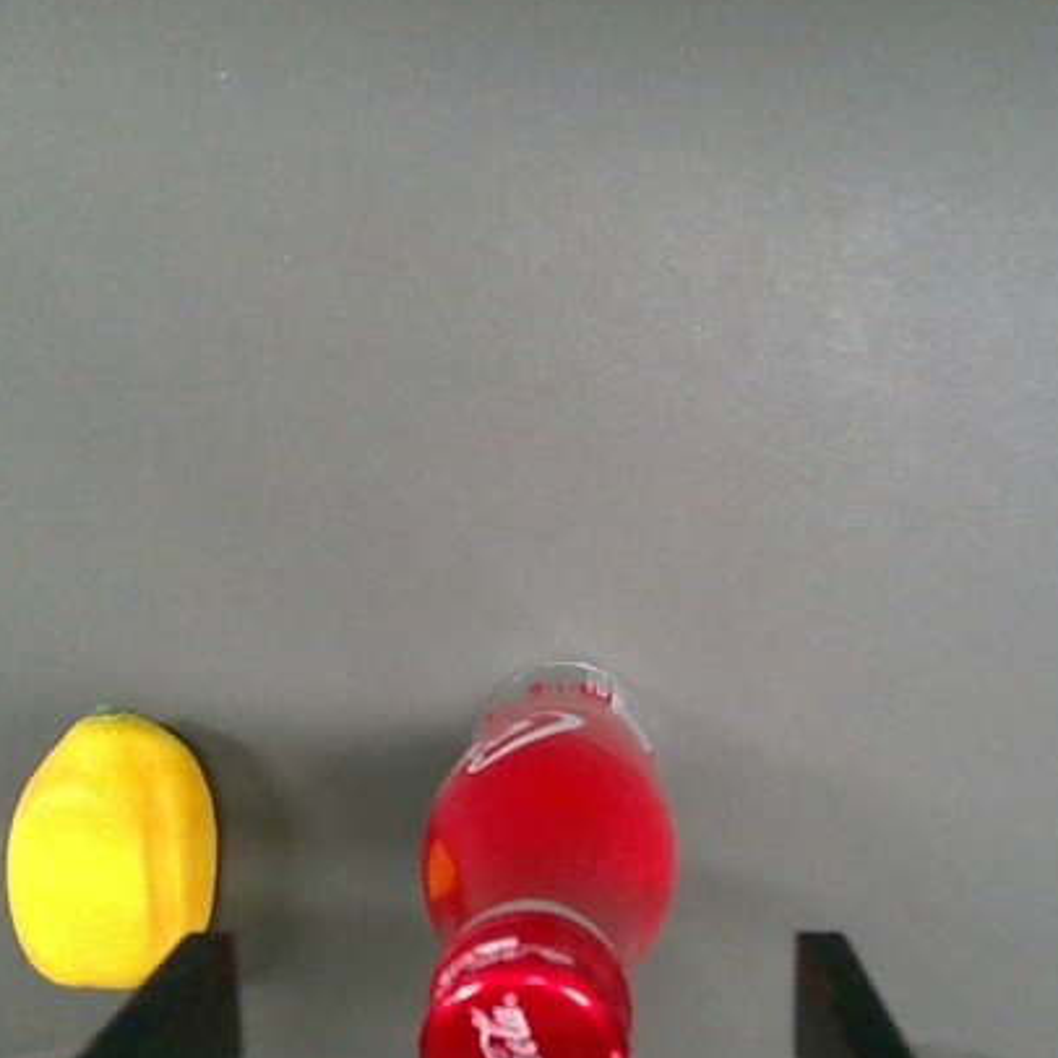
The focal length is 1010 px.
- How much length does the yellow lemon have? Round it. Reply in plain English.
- Looks like 0.07 m.
